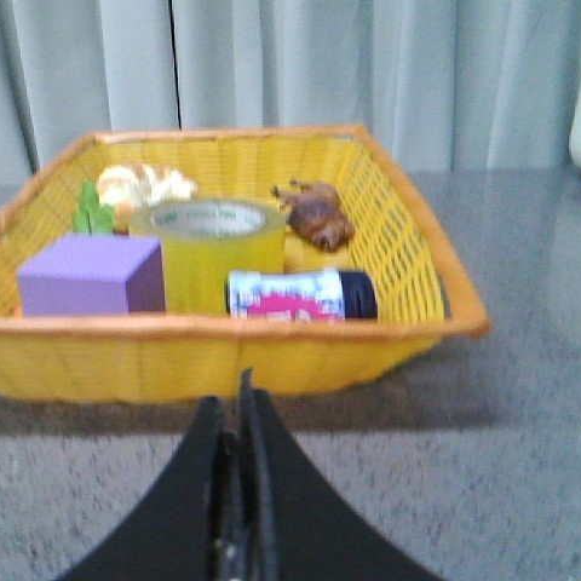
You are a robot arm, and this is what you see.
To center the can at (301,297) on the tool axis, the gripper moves 3.6 cm to the right and 4.8 cm down.
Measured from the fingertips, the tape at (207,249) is 25.9 cm away.
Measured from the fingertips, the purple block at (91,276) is 19.9 cm away.
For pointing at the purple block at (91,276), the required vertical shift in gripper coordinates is down.
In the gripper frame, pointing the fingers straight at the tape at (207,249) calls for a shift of 1.5 cm to the left and 4.4 cm down.
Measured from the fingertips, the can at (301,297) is 19.9 cm away.
